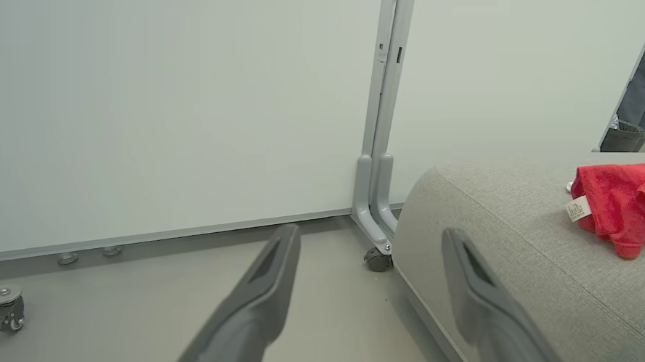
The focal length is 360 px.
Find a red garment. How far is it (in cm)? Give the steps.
Location: (635, 202)
Edge pixels: (622, 165), (640, 252)
Apparent size = √((640 - 622)² + (252 - 165)²) = 89 px
Physical size ≈ 10.4 cm
Distance from the camera = focal length · physical size / apparent size = 360 · 10.4 / 89 = 42.1 cm
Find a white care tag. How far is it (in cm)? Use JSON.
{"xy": [577, 207], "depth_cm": 44.6}
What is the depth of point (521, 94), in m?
1.041
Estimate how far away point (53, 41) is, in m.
0.539
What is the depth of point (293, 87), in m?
0.751
